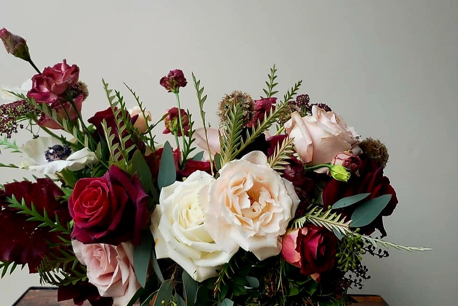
### Ignore everything else; how wide is the scabiosa seed pod at <238, 102>, in inches? Reply in plain English.
Somewhere near 1.7 inches.

### Ignore everything else; how wide is the white rose at <250, 206>, in inches? Reply in plain English.
Somewhere near 3.6 inches.

### How long does the blush pink rose at <320, 136> measure from end to end, in inches? Reply in plain English.
Approximately 3.3 inches.

### The cream garden rose at <187, 227> — real length, in inches? Reply in plain English.
I'd put the cream garden rose at <187, 227> at 4.3 inches.

### How far would I have to move to get from the scabiosa seed pod at <238, 102> to the cream garden rose at <187, 227> in a straight line, in inches? Reply in plain English.
I'd say 6.2 inches.

